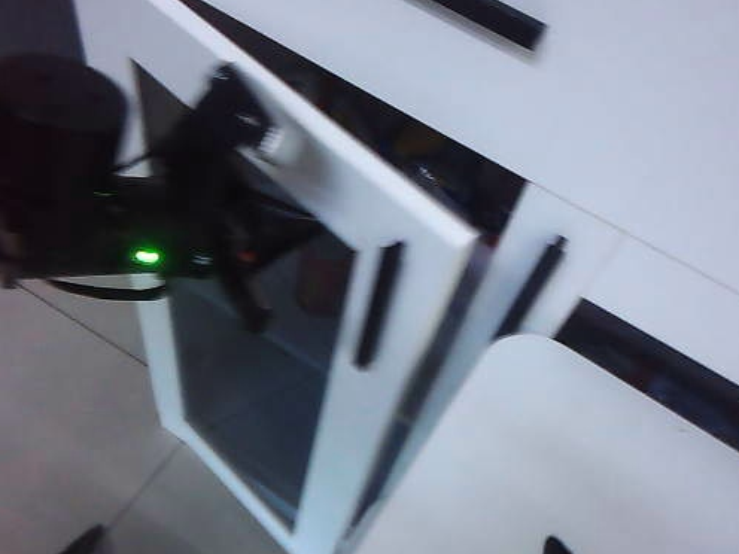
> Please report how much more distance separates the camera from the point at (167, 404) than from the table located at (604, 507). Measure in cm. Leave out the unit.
71.5
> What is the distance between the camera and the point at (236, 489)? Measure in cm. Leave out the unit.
117.8
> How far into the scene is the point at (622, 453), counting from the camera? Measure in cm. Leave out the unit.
46.1
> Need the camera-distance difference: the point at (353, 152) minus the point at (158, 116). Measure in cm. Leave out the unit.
-24.1
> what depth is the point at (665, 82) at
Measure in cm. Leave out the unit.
34.2
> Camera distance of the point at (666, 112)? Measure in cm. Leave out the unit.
35.2
